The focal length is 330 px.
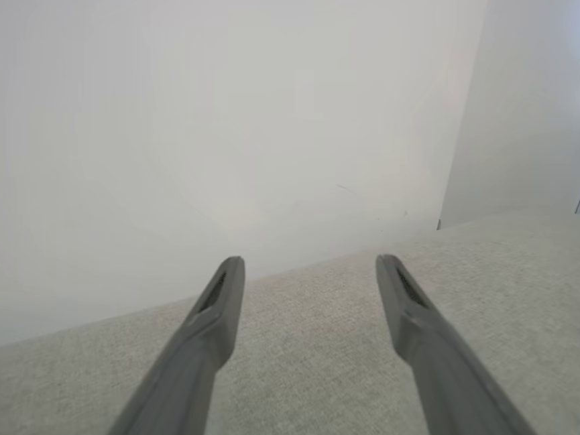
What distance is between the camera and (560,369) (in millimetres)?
168

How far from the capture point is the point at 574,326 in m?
0.20

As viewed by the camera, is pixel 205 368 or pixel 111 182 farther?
pixel 111 182

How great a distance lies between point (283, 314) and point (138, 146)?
0.728 feet

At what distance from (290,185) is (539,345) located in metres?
0.31

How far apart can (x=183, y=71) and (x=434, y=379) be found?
0.34 m

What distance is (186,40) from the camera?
1.025 ft

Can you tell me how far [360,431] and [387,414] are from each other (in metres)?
0.02

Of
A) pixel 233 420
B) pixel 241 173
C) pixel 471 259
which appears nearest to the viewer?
pixel 233 420

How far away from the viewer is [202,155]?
1.200 feet

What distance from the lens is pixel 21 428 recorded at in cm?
15.5

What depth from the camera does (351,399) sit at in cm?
16.0

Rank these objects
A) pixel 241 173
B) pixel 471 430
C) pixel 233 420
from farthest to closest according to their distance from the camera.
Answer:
1. pixel 241 173
2. pixel 233 420
3. pixel 471 430

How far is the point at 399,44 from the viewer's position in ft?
1.45

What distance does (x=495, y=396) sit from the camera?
0.06 meters

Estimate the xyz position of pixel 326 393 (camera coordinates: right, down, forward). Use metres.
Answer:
(0.018, 0.087, 0.164)

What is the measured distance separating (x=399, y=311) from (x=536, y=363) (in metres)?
0.15

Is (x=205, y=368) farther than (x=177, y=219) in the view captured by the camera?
No

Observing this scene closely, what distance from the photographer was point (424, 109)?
51.5 centimetres

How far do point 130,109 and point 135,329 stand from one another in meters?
0.20

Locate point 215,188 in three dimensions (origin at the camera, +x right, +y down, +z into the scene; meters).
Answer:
(-0.085, -0.034, 0.386)

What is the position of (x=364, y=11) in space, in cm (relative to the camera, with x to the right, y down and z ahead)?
(9.0, -25.2, 39.4)

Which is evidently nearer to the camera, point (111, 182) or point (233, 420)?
point (233, 420)
